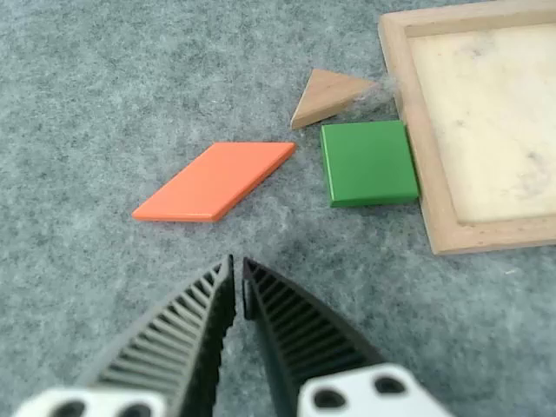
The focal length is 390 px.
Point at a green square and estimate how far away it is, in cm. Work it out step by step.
Position in the image: (369, 162)
Edge pixels: (325, 167), (412, 159)
Span in the image = sqrt((412 - 325)^2 + (167 - 159)^2) = 87 px
Real span ≈ 3.4 cm
Distance from the camera = focal length * real span / span in the image = 390 * 3.4 / 87 = 15.2 cm
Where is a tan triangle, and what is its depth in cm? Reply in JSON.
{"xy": [327, 96], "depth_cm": 17.3}
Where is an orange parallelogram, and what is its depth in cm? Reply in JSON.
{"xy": [215, 181], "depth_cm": 15.8}
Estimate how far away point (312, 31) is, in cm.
19.1
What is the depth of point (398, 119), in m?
0.171
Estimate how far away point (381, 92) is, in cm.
17.0
